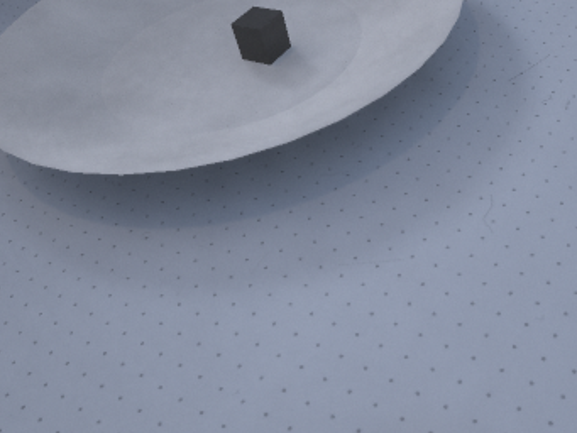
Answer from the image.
The actual distance between the plate at x=178, y=63 and the cube at x=261, y=34 is close to 5.5cm.
The plate at x=178, y=63 has a depth from the camera of 31.3cm.
The distance between the lens and the surface at x=98, y=38 is 34.4cm.
Along the camera's viewing axis, the cube at x=261, y=34 is 28.1cm out.
